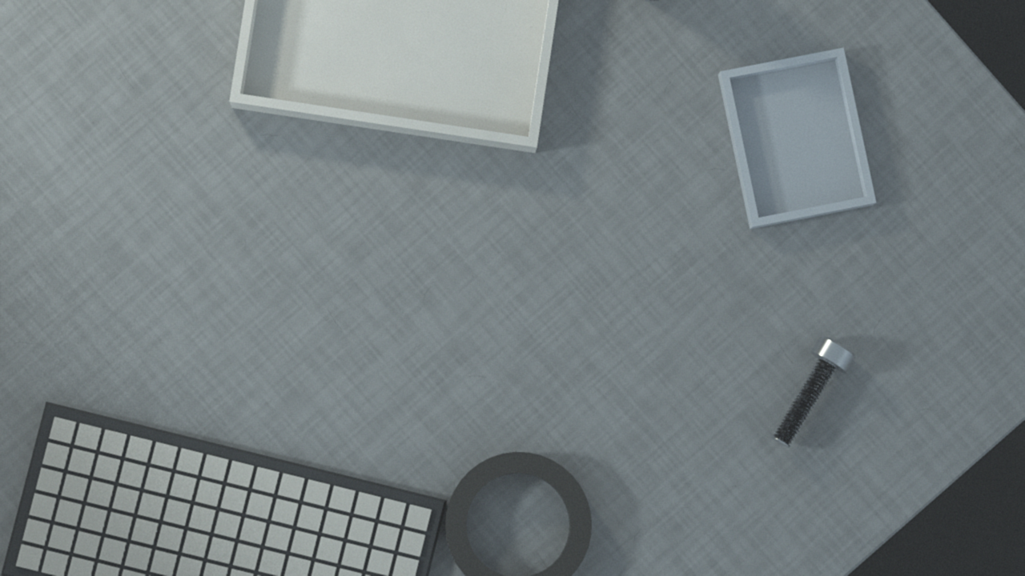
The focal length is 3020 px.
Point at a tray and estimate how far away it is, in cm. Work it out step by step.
Location: (797, 138)
Opposite edges: (780, 60), (813, 216)
Span in the image = √((813 − 780)² + (216 − 60)²) = 159 px
Real span ≈ 11.8 cm
Depth = focal length × real span / span in the image = 3020 × 11.8 / 159 = 224.1 cm
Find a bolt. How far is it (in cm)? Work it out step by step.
Location: (813, 386)
Opposite edges: (780, 442), (839, 344)
Span in the image = √((839 − 780)² + (442 − 344)²) = 114 px
Real span ≈ 8.4 cm
Depth = focal length × real span / span in the image = 3020 × 8.4 / 114 = 222.5 cm
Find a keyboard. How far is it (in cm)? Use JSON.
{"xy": [202, 510], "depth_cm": 219.3}
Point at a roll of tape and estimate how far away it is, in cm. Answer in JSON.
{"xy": [528, 467], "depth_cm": 219.7}
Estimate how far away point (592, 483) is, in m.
2.221
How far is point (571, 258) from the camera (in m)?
2.235
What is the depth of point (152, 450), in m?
2.199
